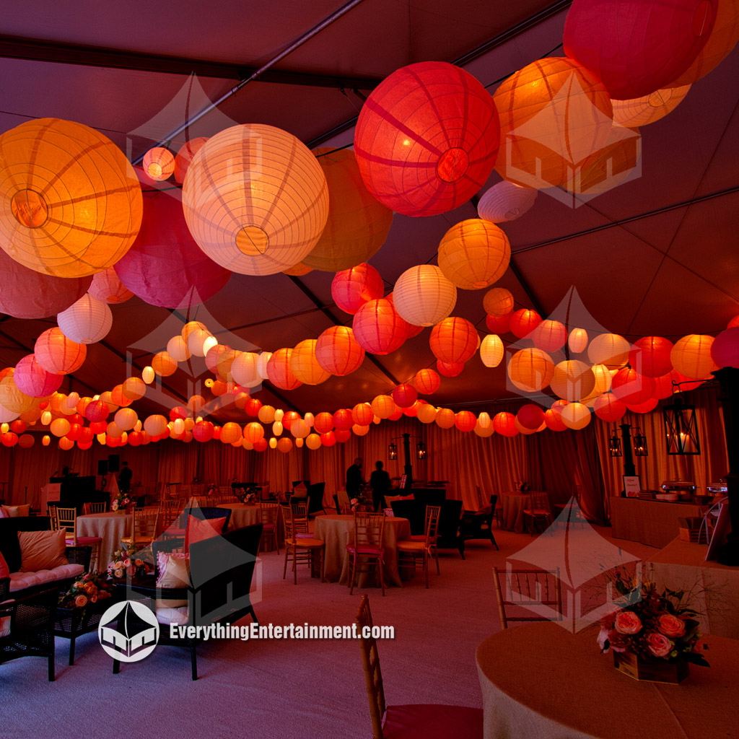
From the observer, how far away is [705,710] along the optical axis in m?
1.58

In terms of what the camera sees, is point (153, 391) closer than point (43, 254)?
No

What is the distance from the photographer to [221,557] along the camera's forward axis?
4.19 m

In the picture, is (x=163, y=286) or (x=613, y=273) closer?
(x=163, y=286)

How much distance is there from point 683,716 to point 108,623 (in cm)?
447

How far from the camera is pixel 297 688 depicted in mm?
3361

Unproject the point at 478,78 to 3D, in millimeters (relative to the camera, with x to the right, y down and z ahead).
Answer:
(894, -2396, 3805)

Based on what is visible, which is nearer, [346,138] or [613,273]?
[346,138]

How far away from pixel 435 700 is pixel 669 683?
5.95ft

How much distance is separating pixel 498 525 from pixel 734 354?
30.9 feet

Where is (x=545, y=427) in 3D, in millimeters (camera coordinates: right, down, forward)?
(4663, 1535, 12219)

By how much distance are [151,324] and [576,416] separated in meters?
8.01

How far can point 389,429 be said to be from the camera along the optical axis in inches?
617

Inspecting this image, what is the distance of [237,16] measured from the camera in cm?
263

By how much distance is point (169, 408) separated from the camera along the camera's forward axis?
15.3 m

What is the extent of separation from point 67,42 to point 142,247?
1.76m

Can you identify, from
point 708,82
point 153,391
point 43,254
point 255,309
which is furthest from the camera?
point 153,391

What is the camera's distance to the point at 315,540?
6973 millimetres

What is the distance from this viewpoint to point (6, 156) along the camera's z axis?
1388 mm

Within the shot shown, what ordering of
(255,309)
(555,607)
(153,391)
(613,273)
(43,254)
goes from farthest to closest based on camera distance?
(153,391) → (255,309) → (613,273) → (555,607) → (43,254)

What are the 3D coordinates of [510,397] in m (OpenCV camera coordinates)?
(3.85, 0.76, 12.62)

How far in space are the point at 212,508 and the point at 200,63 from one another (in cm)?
632

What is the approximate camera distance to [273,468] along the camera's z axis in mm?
18297
